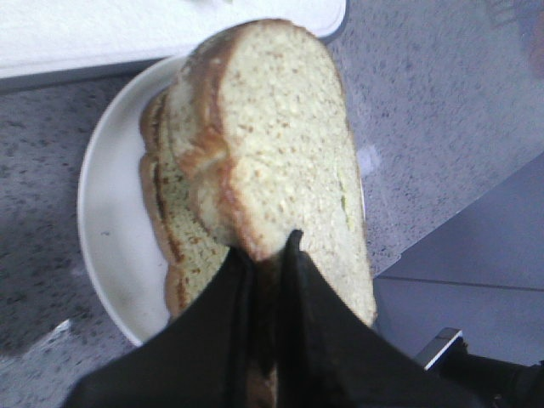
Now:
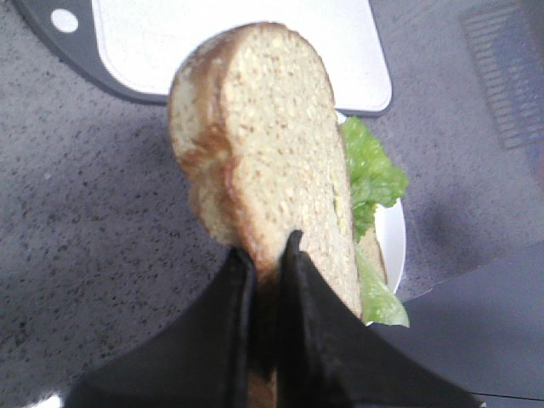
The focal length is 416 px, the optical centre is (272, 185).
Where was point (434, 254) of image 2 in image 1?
[405, 213]
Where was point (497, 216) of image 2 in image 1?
[483, 142]
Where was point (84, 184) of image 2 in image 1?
out of view
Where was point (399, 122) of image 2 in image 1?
[360, 44]
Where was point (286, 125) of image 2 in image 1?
moved
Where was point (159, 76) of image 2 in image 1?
out of view
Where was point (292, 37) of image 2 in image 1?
moved
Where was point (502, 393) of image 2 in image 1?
[480, 282]
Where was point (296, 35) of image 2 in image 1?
moved
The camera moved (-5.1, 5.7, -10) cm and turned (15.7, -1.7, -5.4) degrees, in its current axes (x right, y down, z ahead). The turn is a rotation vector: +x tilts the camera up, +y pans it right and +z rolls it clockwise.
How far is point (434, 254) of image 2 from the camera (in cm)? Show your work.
In image 1: (405, 213)
Lens distortion: small
Corrected for the turn = (405, 213) rotated by (-15.7, 1.7, 5.4) degrees = (419, 348)
Disparity in y = 348 - 254 = 94 px
Pixels from centre = 348 - 185 = 163 px
Depth = (focal length × move down - pixels from centre × move ahead) / disparity = (416 × 5.7 - 163 × (-10)) / 94 = (2371.2 - (-1630)) / 94 = 4001.2 / 94 = 42.6 cm
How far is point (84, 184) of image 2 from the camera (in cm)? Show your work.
In image 1: out of view, so can't triangulate
Depth by eye ≈ 24.5 cm
